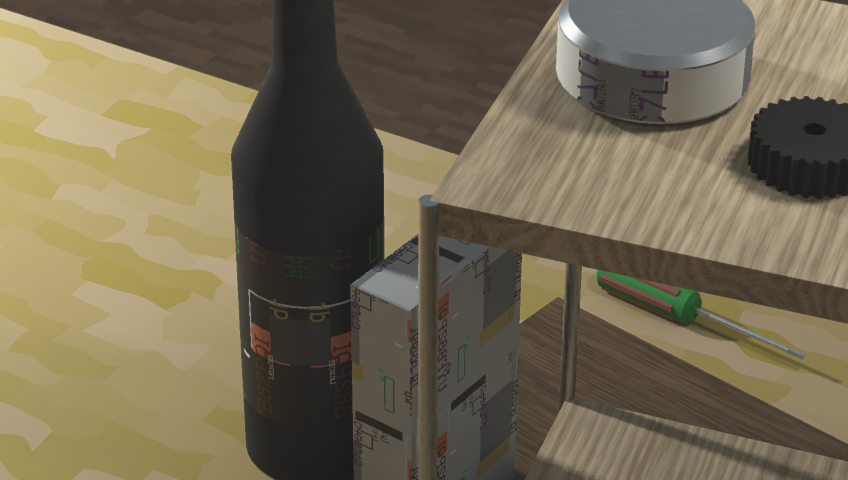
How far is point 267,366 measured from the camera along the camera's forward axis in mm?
1197

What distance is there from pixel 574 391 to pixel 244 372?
182 millimetres

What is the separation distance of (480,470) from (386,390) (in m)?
0.104

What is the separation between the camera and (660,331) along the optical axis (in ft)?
4.425

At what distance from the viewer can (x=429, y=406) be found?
100.4 cm

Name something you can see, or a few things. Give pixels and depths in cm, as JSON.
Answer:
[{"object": "can", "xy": [655, 58], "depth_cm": 97.5}, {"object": "screwdriver", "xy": [672, 303], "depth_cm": 134.5}]

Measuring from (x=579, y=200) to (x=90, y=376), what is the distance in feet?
1.482

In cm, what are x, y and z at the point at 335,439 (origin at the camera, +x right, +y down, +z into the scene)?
(-4.6, 10.4, 121.9)

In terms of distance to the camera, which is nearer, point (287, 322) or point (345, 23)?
point (287, 322)

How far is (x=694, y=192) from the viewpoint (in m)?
0.954

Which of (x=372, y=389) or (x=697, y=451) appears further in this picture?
(x=697, y=451)

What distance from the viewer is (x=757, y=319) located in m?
1.358

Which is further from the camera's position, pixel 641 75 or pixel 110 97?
pixel 110 97

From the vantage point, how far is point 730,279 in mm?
916

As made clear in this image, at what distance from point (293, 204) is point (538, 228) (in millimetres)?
225

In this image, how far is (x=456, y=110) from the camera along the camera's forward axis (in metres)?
2.750

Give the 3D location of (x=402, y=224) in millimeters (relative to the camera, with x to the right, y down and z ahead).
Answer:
(-13, -10, 1437)

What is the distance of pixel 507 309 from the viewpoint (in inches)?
45.84
